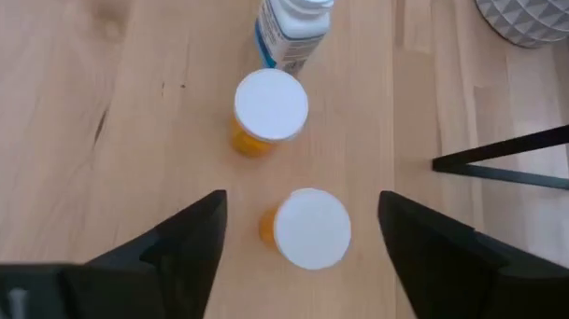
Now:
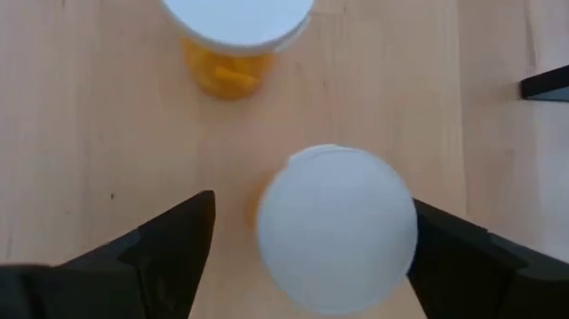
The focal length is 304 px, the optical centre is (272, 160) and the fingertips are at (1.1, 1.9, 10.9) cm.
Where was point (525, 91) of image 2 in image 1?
[435, 166]
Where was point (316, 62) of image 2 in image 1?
[306, 141]
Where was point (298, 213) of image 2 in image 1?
[296, 220]
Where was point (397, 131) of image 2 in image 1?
[352, 185]
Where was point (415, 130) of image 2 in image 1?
[363, 185]
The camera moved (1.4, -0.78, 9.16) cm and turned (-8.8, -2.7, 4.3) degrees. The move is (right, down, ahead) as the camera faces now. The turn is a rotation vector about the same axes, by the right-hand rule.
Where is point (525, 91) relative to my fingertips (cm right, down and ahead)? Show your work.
Same point in image 1: (435, 166)
Lens distortion: small
Corrected for the turn = (435, 166) rotated by (8.8, 2.7, -4.3) degrees = (454, 105)
Parallax in x = 454 - 525 = -71 px
Pixels from centre = 454 - 272 = 182 px
Depth = (focal length * move right - pixels from centre * move ahead) / parallax = (304 * 1.4 - 182 * 9.16) / (-71) = (425.6 - 1667.12) / (-71) = -1241.52 / (-71) = 17.5 cm
Right of the camera: about 14.8 cm
Down from the camera: about -4.0 cm
Offset = (right, down, depth) - fingertips = (14.8, -4.0, 17.5) - (1.1, 1.9, 10.9) = (13.7, -5.9, 6.6) cm
Would closing now pinch that exact spot? no
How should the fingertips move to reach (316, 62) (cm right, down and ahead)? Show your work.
Same point in image 1: (306, 141)
Lens distortion: small
Corrected for the turn = (306, 141) rotated by (8.8, 2.7, -4.3) degrees = (318, 90)
Parallax in y = 90 - 62 = 28 px
Pixels from centre = 90 - 160 = -70 px
Depth = (focal length * move down - pixels from centre * move ahead) / parallax = (304 * (-0.78) - (-70) * 9.16) / 28 = (-237.12 - (-641.2)) / 28 = 404.08 / 28 = 14.4 cm
Right of the camera = (x - centre x) * depth / focal length = (316 - 272) * 14.4 / 304 = 2.1 cm
Down from the camera = (y - centre y) * depth / focal length = (62 - 160) * 14.4 / 304 = -4.6 cm
Offset = (right, down, depth) - fingertips = (2.1, -4.6, 14.4) - (1.1, 1.9, 10.9) = (1.0, -6.5, 3.5) cm
Would closing now pinch that exact spot? no
